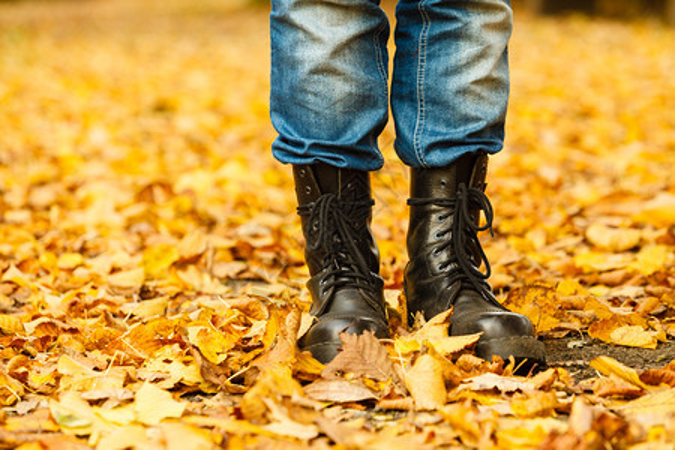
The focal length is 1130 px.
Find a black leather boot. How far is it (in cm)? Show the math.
Pixel: (459, 261)
Endpoints: (428, 168), (491, 359)
Size in the image = √((491 − 428)² + (359 − 168)²) = 201 px
Physical size ≈ 25.9 cm
Distance from the camera = focal length × physical size ÷ size in the image = 1130 × 25.9 ÷ 201 = 145.6 cm
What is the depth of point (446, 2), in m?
1.431
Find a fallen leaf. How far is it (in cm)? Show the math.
Pixel: (339, 390)
Endpoints: (305, 389), (377, 396)
Size in the image = √((377 − 305)² + (396 − 389)²) = 72 px
Physical size ≈ 8.2 cm
Distance from the camera = focal length × physical size ÷ size in the image = 1130 × 8.2 ÷ 72 = 128.7 cm
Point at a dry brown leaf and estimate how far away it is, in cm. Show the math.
Pixel: (362, 359)
Endpoints: (333, 359), (392, 362)
Size in the image = √((392 − 333)² + (362 − 359)²) = 59 px
Physical size ≈ 6.8 cm
Distance from the camera = focal length × physical size ÷ size in the image = 1130 × 6.8 ÷ 59 = 130.2 cm
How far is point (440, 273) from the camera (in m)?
1.449
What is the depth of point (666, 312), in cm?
156.3
